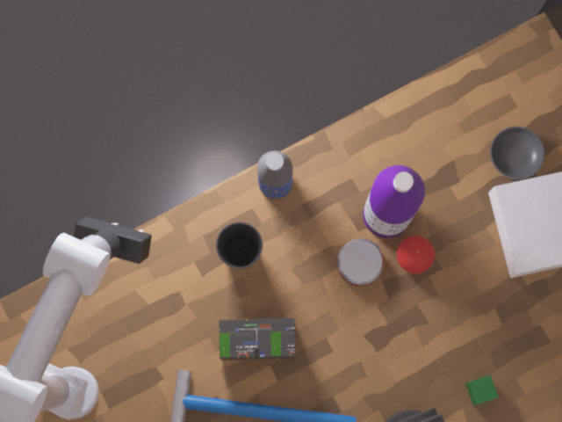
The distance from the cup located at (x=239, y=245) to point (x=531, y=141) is 0.59 m.
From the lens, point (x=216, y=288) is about 2.10 m away.
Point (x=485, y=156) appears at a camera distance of 2.14 m.
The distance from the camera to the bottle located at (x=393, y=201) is 1.86 m.
